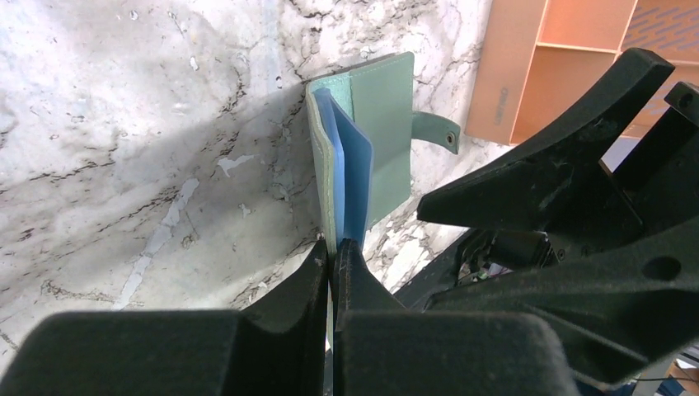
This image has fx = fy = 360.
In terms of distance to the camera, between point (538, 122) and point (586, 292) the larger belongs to point (538, 122).
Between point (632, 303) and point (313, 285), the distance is 11.7 cm.
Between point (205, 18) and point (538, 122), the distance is 31.1 cm.
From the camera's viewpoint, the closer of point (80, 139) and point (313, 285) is point (313, 285).
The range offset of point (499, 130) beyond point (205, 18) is 17.8 cm.
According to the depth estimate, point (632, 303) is 12.7 cm from the camera.
